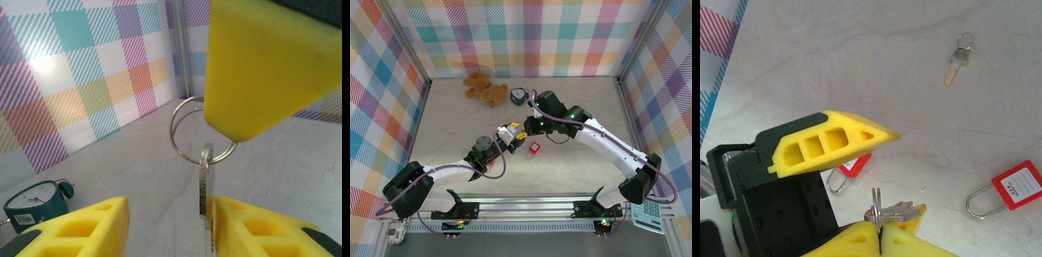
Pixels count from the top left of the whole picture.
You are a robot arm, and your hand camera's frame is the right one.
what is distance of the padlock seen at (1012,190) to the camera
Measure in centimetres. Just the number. 27.2
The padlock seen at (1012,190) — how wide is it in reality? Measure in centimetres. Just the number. 3.9
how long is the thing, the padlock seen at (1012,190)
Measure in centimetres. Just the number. 8.9
